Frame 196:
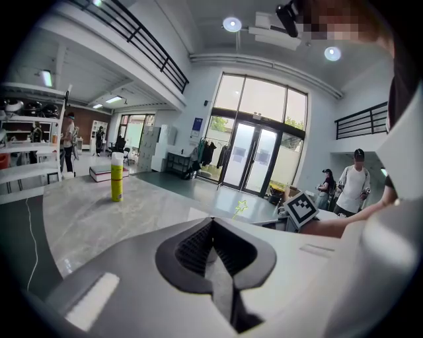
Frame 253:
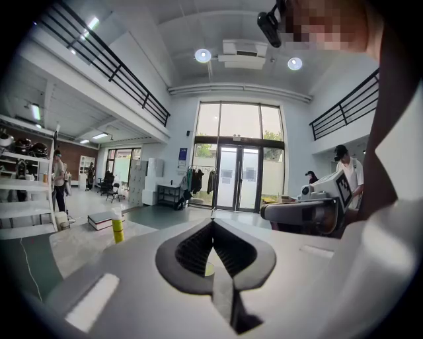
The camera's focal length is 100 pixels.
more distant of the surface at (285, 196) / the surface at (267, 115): surface at (267, 115)
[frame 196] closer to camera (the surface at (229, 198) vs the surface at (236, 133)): surface at (229, 198)
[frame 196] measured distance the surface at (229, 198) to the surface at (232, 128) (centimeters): 234
